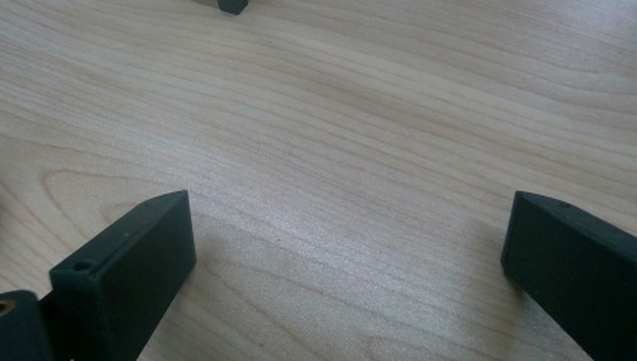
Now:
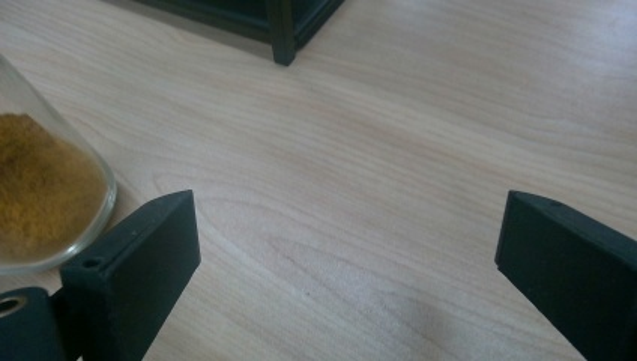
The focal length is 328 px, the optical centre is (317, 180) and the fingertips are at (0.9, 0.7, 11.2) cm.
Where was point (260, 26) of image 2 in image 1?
out of view
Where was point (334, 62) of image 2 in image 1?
[300, 7]
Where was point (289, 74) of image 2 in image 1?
[239, 25]
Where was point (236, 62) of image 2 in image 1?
[169, 11]
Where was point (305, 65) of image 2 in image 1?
[262, 12]
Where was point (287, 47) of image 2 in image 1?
out of view
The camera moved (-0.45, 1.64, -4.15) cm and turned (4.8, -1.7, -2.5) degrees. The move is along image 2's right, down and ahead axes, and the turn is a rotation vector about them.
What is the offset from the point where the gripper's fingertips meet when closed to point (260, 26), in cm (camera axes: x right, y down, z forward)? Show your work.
Same point in image 1: out of view, so can't triangulate
Depth by eye ~ 13.5 cm
Right of the camera = (x - centre x) * depth / focal length = (260 - 317) * 13.5 / 328 = -2.3 cm
Down from the camera = (y - centre y) * depth / focal length = (26 - 180) * 13.5 / 328 = -6.3 cm
From the fingertips = (right, down, depth) - fingertips = (-2.3, -6.3, 13.5) - (0.9, 0.7, 11.2) = (-3.2, -7.0, 2.3) cm
Between the fingers? no
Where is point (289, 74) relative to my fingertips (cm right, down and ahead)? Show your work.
Same point in image 1: (239, 25)
Lens distortion: small
With the camera's turn undone = (239, 25) rotated by (-4.8, 1.7, 2.5) degrees = (258, 55)
Shift in x = 258 - 289 = -31 px
Pixels from centre = 258 - 317 = -59 px
Depth = (focal length * move right - pixels from centre * move ahead) / shift = (328 * (-0.45) - (-59) * (-4.15)) / (-31) = (-147.6 - 244.85) / (-31) = -392.45 / (-31) = 12.7 cm
Right of the camera = (x - centre x) * depth / focal length = (289 - 317) * 12.7 / 328 = -1.1 cm
Down from the camera = (y - centre y) * depth / focal length = (74 - 180) * 12.7 / 328 = -4.1 cm
From the fingertips = (right, down, depth) - fingertips = (-1.1, -4.1, 12.7) - (0.9, 0.7, 11.2) = (-2.0, -4.8, 1.5) cm
Between the fingers? no
